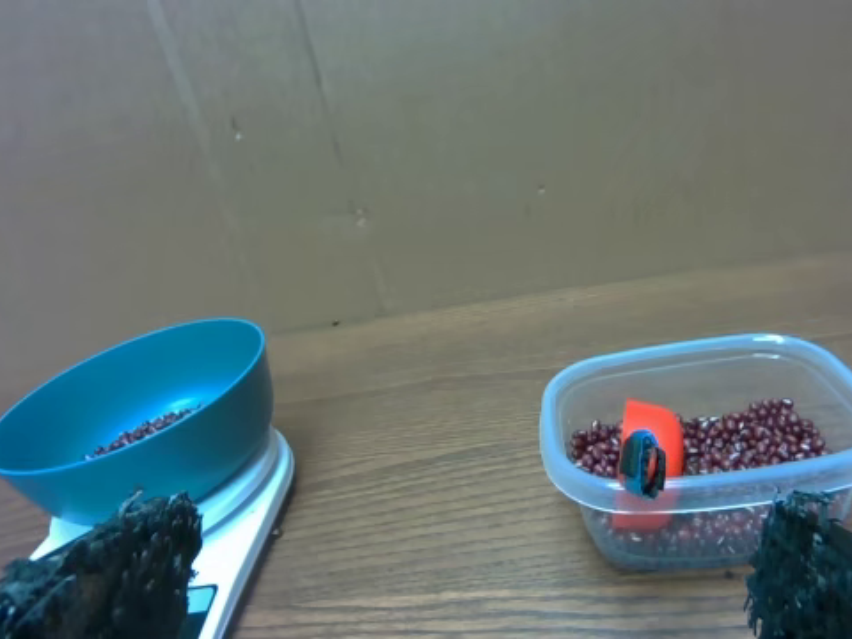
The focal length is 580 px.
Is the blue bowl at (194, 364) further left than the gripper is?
Yes
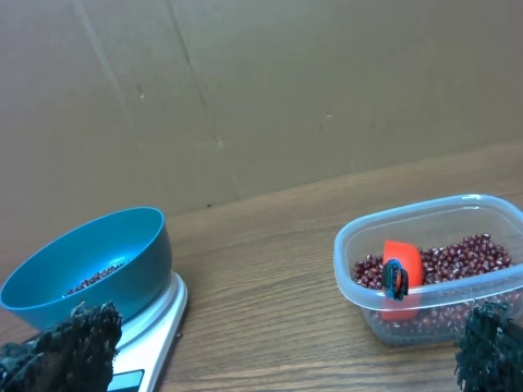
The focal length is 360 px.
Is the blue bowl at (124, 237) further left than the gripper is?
Yes
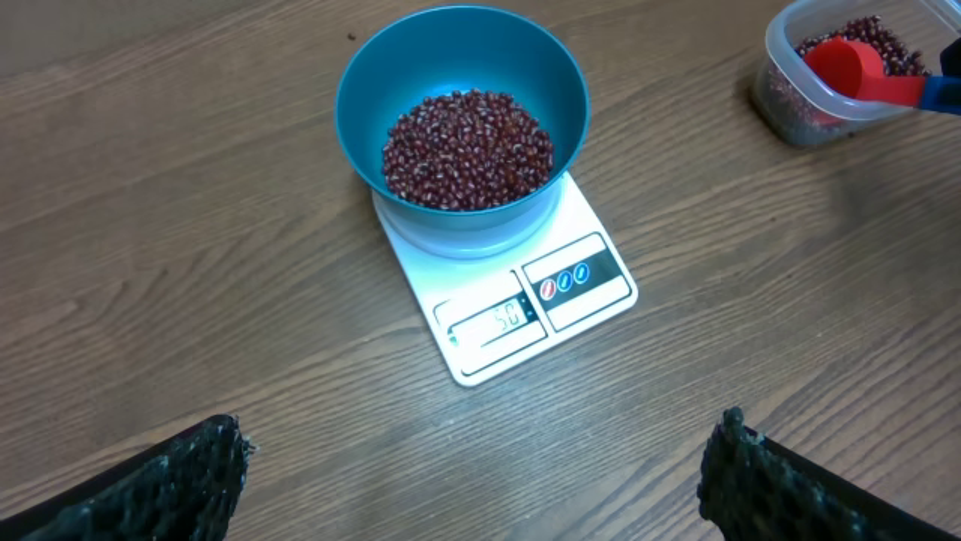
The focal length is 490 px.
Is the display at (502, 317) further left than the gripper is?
No
